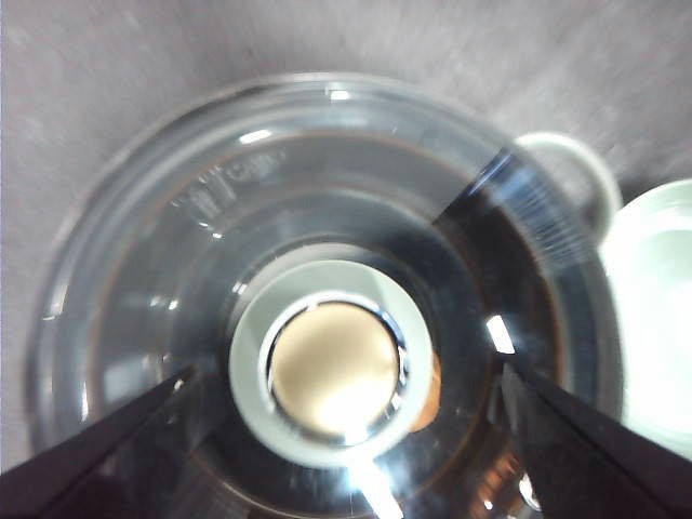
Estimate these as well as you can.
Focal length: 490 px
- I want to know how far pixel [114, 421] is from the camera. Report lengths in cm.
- Roughly 9.4 cm.
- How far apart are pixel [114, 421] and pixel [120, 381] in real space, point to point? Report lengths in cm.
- Somewhere around 15.0 cm.
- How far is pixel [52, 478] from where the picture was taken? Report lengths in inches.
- About 3.0 in from the camera.
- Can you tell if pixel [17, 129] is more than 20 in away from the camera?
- no
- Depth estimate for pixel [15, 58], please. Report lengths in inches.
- The camera is 14.0 in from pixel [15, 58].
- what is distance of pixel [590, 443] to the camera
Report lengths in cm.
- 8.6 cm, roughly.
